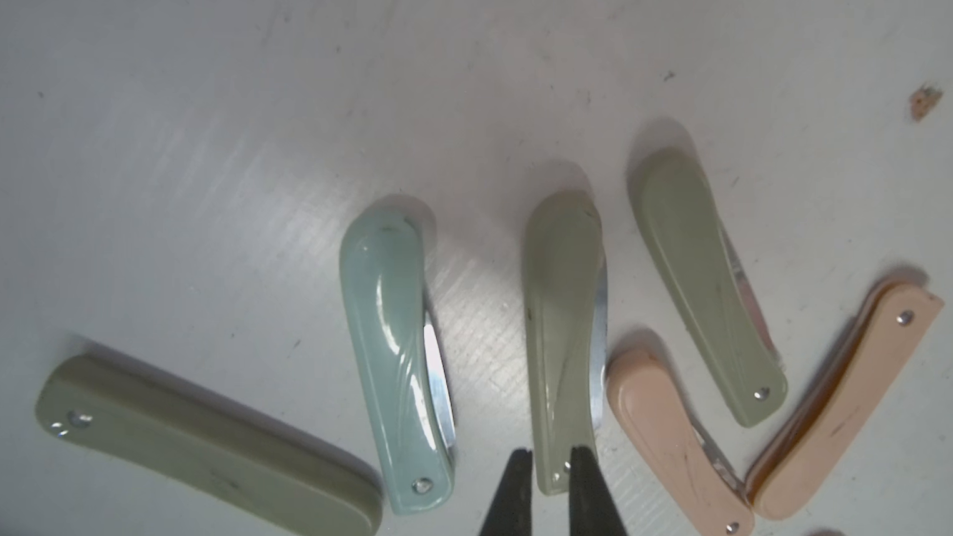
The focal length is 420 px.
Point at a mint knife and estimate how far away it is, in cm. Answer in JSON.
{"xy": [395, 357], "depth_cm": 12.7}
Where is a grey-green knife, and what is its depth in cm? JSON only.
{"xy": [564, 338], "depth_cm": 12.8}
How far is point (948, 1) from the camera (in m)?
0.124
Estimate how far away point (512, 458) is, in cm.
8.9
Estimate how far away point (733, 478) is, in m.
0.162
